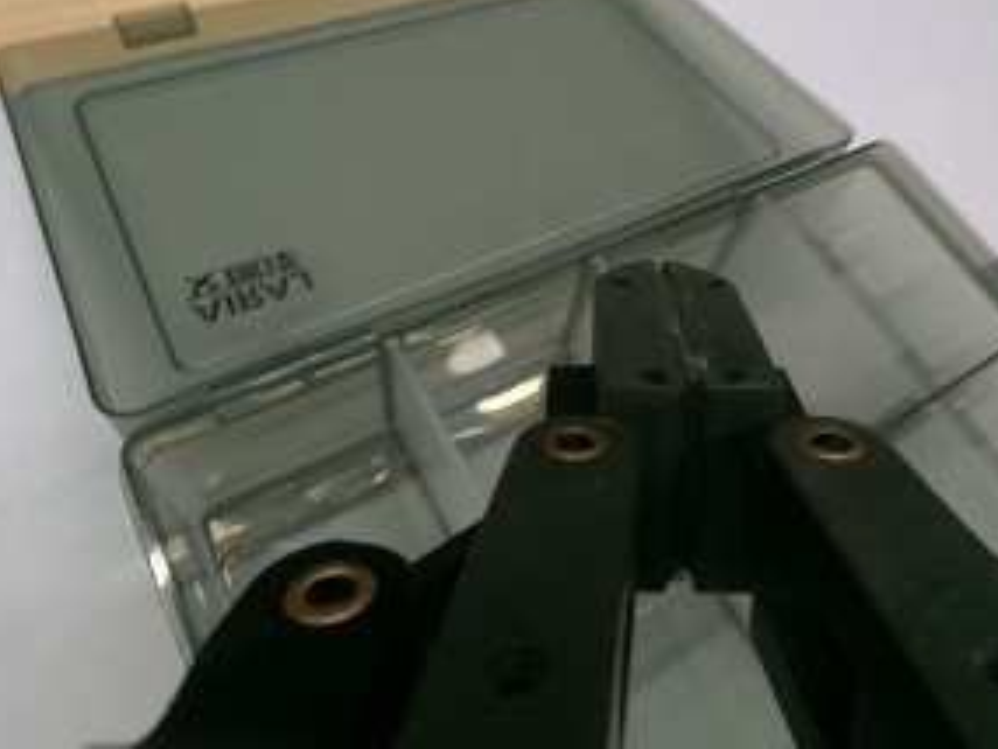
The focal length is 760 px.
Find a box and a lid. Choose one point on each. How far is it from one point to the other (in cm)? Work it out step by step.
Box: pixel (355, 166), depth: about 21.0 cm
Lid: pixel (295, 176), depth: about 20.3 cm
Offset across the image: about 1.4 cm
Depth offset = 21.0 - 20.3 = 0.7 cm
Distance = sqrt(offset across the image^2 + depth offset^2) = sqrt(1.4^2 + 0.7^2) = 1.6 cm
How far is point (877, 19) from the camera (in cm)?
31.0
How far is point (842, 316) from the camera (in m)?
0.178
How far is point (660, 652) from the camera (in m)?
0.166
